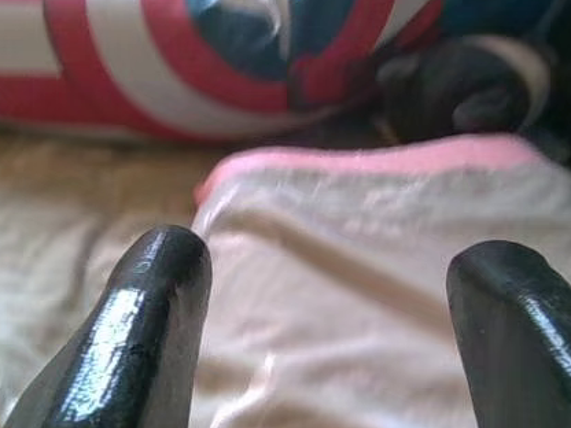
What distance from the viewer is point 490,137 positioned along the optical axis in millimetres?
589

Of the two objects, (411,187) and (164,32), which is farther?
(164,32)

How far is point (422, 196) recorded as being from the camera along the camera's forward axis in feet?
1.614

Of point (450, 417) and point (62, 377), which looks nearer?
point (62, 377)

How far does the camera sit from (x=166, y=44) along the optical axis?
617 millimetres

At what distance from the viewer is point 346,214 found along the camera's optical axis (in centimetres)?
46.9

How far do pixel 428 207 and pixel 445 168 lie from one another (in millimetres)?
76

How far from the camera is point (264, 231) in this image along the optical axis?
0.447 meters

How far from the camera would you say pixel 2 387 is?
416mm

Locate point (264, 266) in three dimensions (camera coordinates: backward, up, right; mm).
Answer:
(-419, -40, -15)

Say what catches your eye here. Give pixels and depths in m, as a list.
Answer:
- pillow [239, 63]: 0.630 m

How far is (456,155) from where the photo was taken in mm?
555

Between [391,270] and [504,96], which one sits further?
[504,96]

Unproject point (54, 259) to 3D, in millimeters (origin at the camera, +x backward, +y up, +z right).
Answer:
(-546, -45, -225)

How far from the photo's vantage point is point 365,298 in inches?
15.03

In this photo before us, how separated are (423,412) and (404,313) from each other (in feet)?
0.261

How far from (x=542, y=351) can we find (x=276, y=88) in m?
0.607

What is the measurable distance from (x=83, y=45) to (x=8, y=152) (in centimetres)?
17.2
